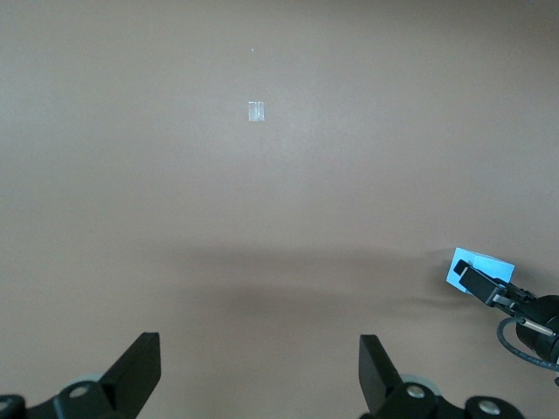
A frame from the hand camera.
Seen from the camera, the spot at (508, 303) lies at a depth of 412 millimetres.
When the spot at (238, 105) and the spot at (145, 339) are compared by camera distance, the farther is the spot at (238, 105).
The distance of the spot at (451, 110) from the blue block at (481, 266) is about 246 millimetres.
The blue block at (481, 266) has a depth from the camera of 506 millimetres.
The z-distance from the camera to the spot at (321, 190) is 546 millimetres.
